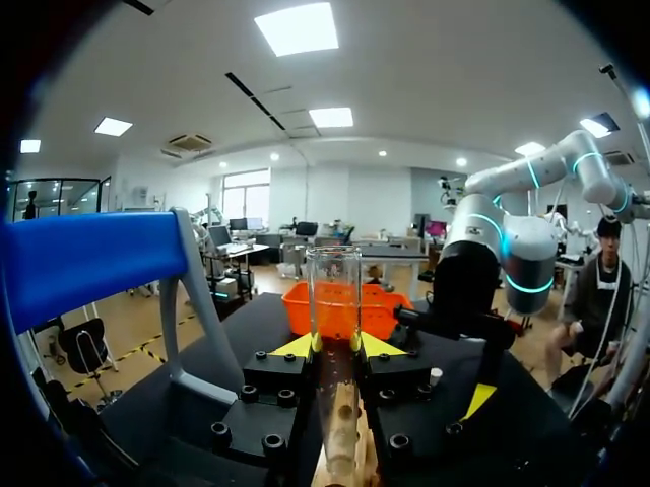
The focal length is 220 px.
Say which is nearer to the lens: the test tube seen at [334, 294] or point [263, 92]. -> The test tube seen at [334, 294].
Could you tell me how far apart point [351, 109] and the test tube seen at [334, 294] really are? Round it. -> 10 feet.
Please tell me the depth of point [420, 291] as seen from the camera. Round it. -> 10 feet.
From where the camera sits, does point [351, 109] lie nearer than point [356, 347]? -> Nope.
